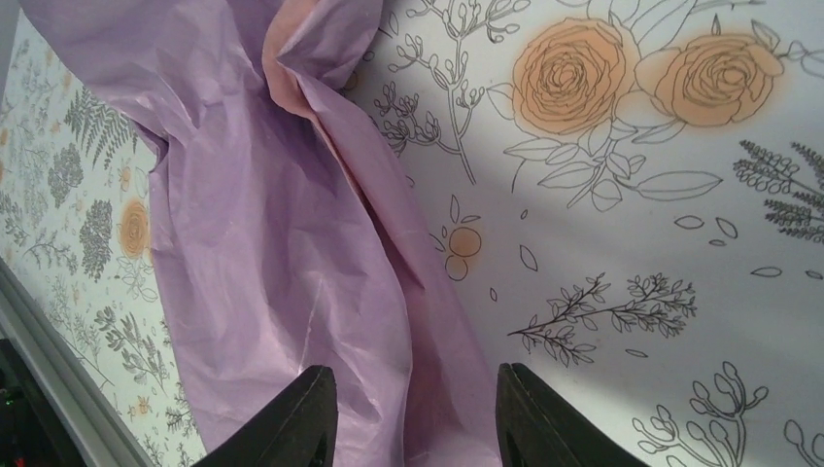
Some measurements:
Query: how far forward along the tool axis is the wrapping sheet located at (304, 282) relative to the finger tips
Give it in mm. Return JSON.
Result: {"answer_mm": 39}
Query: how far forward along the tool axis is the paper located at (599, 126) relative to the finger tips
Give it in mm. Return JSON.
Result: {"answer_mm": 63}
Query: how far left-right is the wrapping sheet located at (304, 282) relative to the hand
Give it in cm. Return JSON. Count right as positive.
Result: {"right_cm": -3.7}
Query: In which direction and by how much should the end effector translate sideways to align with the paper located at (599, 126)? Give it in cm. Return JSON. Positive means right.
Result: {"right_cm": 5.5}
